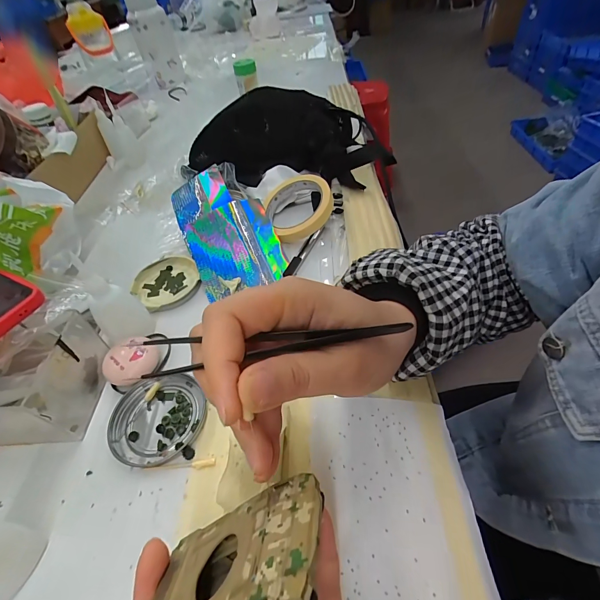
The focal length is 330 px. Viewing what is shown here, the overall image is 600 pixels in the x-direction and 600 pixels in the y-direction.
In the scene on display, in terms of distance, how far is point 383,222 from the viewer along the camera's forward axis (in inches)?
17.35

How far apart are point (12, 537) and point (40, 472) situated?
6.2cm

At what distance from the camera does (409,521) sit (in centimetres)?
21.9

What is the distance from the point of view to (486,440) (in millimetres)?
398

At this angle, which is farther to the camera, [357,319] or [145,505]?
[145,505]

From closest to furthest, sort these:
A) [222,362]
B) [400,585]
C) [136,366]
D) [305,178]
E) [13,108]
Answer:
[222,362]
[400,585]
[136,366]
[305,178]
[13,108]

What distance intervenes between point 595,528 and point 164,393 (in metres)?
0.327

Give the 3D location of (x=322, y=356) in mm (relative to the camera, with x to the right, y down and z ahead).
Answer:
(10, 25, 148)

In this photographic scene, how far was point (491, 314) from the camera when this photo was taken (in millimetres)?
302

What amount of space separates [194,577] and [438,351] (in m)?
0.177

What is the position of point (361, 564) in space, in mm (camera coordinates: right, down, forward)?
(38, 166, 207)

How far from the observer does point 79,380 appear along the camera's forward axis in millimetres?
289

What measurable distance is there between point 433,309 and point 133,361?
0.255 metres

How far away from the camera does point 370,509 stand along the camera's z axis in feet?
0.739

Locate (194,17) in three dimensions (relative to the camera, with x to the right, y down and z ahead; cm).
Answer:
(-49.5, -132.5, 155.1)

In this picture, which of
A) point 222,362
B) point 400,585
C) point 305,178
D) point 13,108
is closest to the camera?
point 222,362

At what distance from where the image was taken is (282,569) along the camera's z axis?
0.111 metres

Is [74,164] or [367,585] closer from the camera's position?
[367,585]

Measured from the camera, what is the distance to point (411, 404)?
0.268 meters

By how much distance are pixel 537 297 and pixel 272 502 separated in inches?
10.08

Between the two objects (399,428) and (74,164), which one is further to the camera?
(74,164)

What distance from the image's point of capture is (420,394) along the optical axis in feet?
0.893

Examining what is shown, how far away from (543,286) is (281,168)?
0.367 metres
